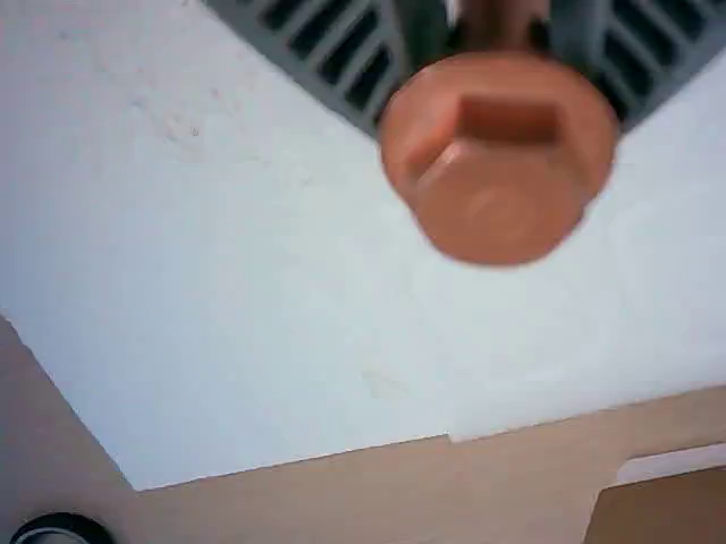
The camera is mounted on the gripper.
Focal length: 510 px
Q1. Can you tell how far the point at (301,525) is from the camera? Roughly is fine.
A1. 25cm or so.

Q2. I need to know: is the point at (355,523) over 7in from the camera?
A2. yes

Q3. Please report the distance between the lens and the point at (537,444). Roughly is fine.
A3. Close to 30cm.

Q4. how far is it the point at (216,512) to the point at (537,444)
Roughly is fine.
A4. Straight line: 18cm.

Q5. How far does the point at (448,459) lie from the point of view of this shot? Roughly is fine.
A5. The point at (448,459) sits about 28cm away.

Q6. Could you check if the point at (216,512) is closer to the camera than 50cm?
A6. yes

